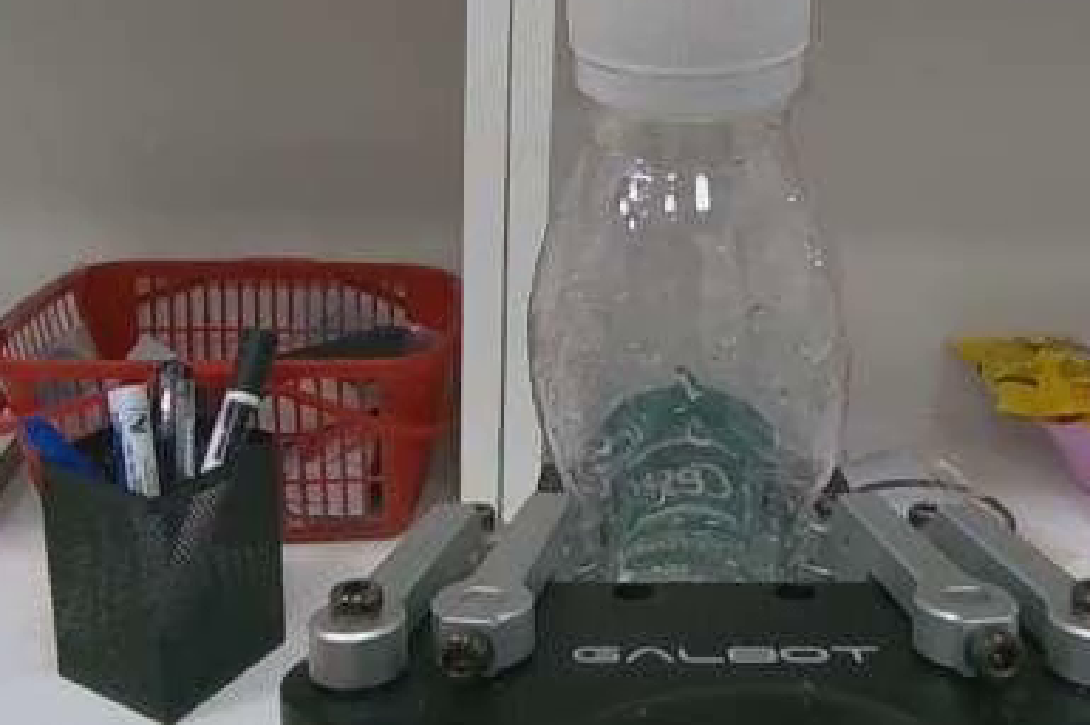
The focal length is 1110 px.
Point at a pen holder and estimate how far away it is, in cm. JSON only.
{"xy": [165, 584], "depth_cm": 45.5}
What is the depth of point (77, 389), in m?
0.56
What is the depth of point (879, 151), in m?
0.76
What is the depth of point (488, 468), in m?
0.53
